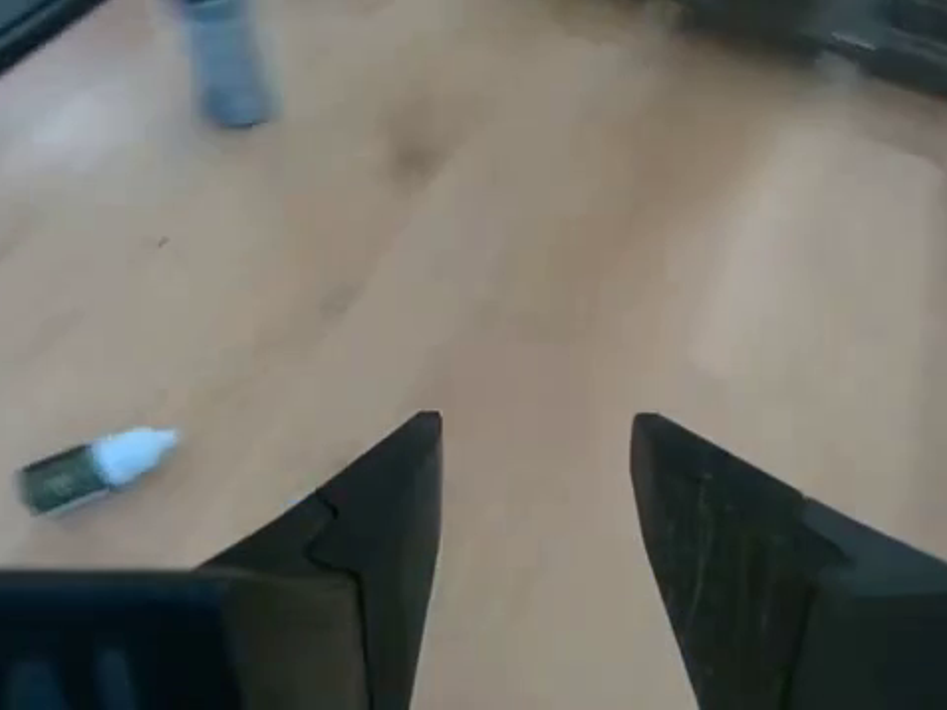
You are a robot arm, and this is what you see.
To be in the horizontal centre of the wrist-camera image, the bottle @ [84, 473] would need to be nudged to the right.
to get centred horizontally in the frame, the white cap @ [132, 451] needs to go right.
